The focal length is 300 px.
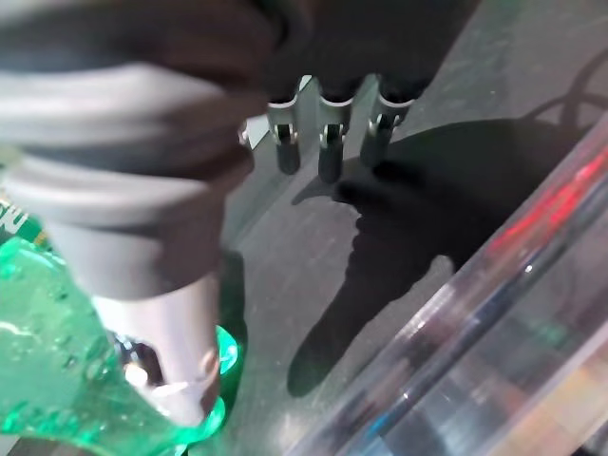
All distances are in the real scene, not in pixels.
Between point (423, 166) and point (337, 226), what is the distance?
5.0cm

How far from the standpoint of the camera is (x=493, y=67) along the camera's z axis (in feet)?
0.464

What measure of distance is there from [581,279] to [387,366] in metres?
0.068

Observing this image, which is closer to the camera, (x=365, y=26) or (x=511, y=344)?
(x=365, y=26)

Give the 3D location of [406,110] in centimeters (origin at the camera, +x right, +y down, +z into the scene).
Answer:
(4.4, -5.0, 11.4)

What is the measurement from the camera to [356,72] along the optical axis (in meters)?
0.079

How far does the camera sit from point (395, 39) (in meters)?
0.068

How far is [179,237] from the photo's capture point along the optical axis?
5.0 cm

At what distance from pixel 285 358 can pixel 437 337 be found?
0.069 meters

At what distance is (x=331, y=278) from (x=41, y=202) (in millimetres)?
121

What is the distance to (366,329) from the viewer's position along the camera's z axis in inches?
5.01

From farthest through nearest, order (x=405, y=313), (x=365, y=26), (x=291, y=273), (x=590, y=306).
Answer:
(x=291, y=273)
(x=405, y=313)
(x=590, y=306)
(x=365, y=26)

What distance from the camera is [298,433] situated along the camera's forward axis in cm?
12.6

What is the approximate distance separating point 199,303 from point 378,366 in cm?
8.5

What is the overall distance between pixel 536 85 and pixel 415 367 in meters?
0.127

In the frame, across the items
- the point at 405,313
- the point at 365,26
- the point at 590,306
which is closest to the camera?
the point at 365,26

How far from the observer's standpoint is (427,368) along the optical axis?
0.352 ft

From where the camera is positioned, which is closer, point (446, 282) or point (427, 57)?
point (427, 57)

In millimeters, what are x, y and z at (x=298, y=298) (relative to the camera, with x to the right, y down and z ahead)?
(5, 29, 155)

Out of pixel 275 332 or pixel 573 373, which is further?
pixel 275 332

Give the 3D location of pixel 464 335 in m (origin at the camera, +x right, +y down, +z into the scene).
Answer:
(0.060, 0.032, 0.104)

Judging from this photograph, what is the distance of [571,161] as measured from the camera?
0.105 metres

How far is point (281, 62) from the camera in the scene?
69 mm
